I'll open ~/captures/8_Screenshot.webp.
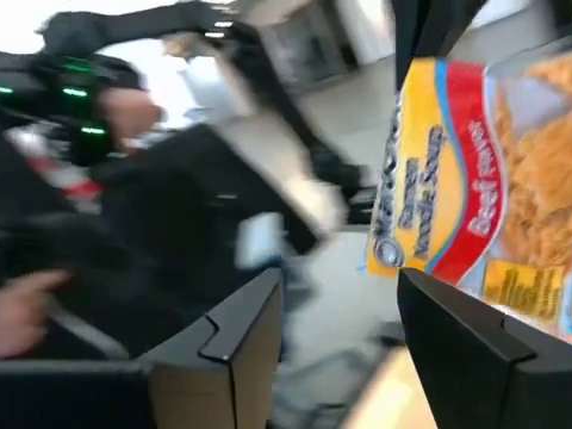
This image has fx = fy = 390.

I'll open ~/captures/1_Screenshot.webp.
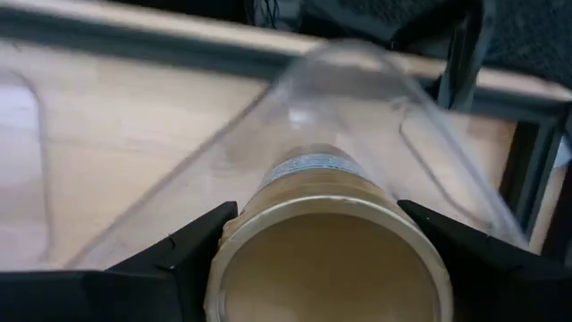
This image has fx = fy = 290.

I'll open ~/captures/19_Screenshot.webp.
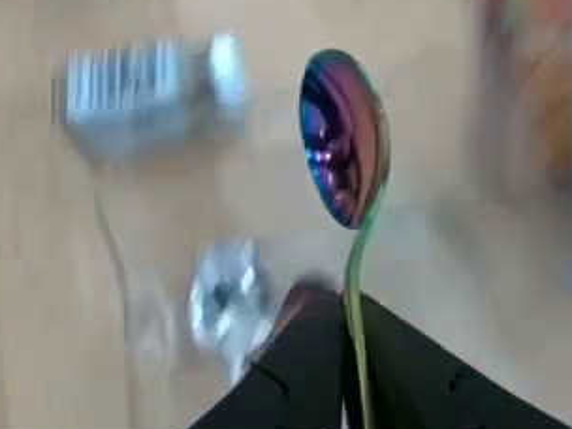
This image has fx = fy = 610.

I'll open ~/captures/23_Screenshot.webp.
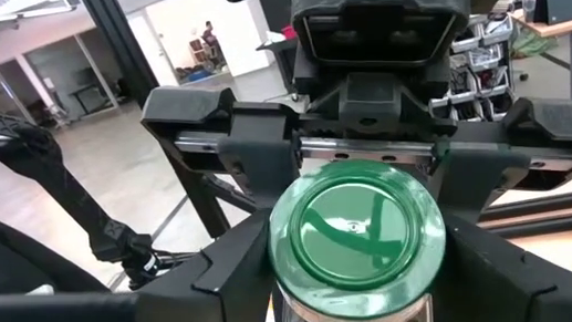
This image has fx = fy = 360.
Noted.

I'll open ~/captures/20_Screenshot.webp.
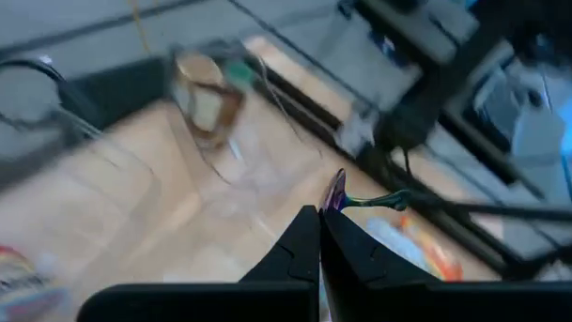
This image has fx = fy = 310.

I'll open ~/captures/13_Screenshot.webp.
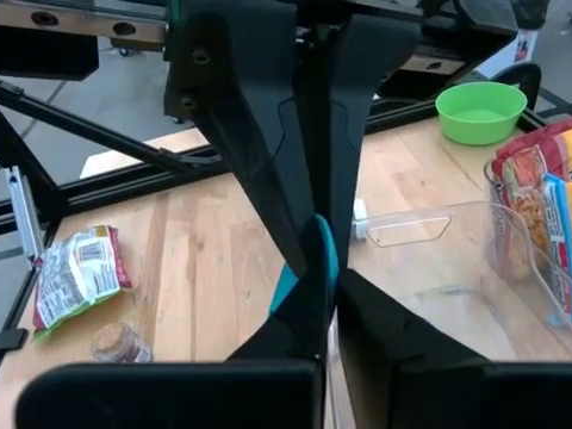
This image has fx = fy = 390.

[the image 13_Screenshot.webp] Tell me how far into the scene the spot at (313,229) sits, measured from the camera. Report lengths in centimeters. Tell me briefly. Roughly 11.4 centimetres.
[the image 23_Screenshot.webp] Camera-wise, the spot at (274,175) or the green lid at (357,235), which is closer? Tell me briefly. The green lid at (357,235) is nearer the lens.
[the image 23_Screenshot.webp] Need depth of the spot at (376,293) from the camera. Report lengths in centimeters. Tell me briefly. Close to 7.7 centimetres.
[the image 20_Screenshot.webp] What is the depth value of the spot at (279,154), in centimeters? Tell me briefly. Approximately 55.7 centimetres.
